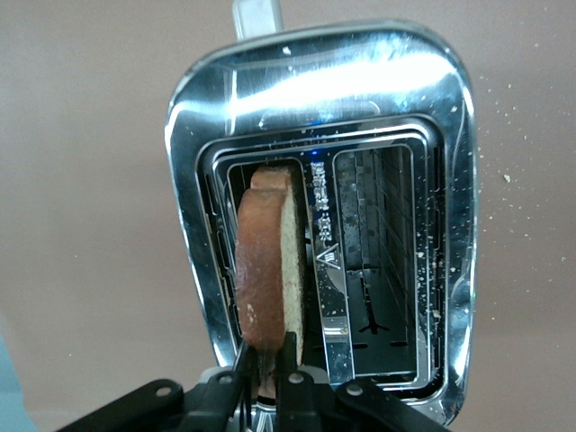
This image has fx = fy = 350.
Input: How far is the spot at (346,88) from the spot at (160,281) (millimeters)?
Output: 330 mm
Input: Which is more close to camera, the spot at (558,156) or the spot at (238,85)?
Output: the spot at (238,85)
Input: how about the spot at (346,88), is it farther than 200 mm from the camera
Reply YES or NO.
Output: NO
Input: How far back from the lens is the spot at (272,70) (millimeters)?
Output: 152 mm
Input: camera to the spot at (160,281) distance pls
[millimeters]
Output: 401 mm
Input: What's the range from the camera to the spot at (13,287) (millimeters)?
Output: 421 mm
